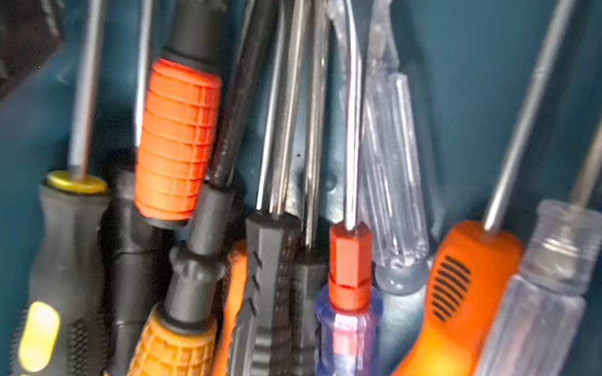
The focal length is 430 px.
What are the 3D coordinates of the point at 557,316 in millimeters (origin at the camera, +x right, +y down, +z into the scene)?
(61, 29, 95)

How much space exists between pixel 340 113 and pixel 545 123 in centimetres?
5.5

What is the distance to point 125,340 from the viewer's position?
5.54 inches

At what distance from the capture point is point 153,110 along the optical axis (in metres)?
0.116

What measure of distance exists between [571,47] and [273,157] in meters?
0.082

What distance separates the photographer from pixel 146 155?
120mm

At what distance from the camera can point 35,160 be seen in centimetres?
12.7

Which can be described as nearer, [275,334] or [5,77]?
[5,77]

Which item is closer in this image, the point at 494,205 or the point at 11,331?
the point at 494,205

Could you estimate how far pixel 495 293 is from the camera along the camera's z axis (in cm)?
10.5

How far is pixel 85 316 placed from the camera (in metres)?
0.132

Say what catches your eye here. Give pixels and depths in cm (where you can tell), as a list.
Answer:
- clear-handled screwdriver (523, 349)
- orange-handled screwdriver (444, 335): 10.8 cm
- screwdrivers (260, 290): 12.3 cm

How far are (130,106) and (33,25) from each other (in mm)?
42

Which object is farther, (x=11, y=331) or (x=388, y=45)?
(x=11, y=331)

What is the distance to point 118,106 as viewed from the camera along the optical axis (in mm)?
136

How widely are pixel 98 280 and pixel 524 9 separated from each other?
13.9 cm

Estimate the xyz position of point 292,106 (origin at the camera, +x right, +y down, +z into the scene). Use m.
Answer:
(-0.002, -0.020, 0.122)

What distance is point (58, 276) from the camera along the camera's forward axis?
0.127 metres
